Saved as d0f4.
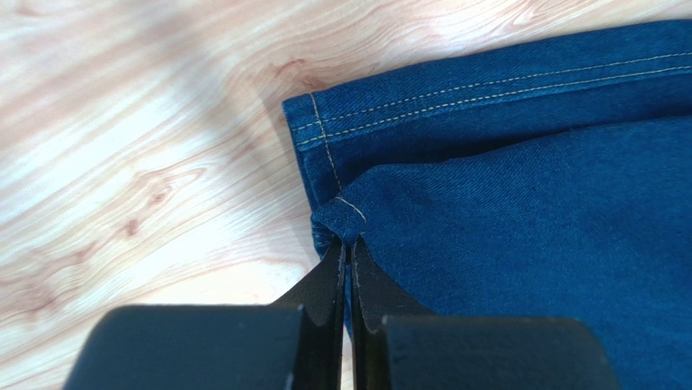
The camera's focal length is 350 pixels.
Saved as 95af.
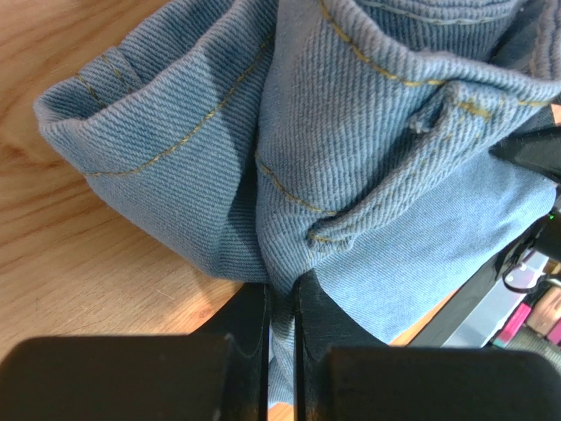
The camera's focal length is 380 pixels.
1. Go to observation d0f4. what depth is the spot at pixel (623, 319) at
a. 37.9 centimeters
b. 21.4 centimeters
b
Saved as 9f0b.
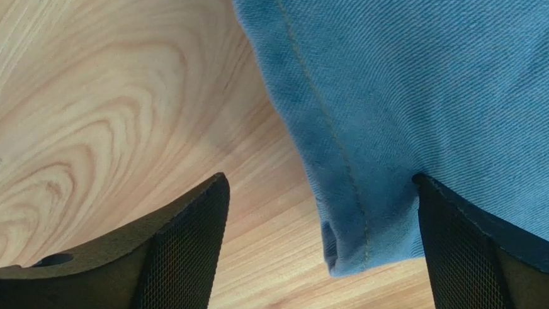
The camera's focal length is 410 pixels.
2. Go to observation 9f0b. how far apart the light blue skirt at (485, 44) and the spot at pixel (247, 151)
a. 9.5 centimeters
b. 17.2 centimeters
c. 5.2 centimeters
a
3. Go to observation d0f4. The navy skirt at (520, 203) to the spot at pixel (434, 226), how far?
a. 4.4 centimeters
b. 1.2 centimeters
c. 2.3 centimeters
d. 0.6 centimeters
a
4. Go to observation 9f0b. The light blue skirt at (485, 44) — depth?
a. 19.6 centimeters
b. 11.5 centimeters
b
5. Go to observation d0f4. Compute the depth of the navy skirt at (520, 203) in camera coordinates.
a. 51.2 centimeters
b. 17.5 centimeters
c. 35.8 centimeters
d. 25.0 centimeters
b
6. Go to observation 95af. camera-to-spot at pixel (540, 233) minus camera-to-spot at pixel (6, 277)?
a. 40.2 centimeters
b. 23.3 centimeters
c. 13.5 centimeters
a
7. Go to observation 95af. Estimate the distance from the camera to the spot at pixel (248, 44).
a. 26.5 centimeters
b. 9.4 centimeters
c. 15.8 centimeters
b
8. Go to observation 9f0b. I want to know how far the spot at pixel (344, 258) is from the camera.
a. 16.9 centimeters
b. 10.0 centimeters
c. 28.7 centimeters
a
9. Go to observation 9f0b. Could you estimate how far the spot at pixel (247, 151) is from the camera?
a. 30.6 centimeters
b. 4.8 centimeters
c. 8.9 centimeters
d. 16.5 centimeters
d
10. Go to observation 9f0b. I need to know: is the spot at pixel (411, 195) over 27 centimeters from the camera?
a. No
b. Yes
a
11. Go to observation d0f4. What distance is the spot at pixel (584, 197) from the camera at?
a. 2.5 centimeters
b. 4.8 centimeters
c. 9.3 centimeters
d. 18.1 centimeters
d
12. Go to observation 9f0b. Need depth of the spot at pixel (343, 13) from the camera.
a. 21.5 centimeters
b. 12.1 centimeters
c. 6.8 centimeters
b
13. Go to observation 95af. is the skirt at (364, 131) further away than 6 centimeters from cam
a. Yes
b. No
a
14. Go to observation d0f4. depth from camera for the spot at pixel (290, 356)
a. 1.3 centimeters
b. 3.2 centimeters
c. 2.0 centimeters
b
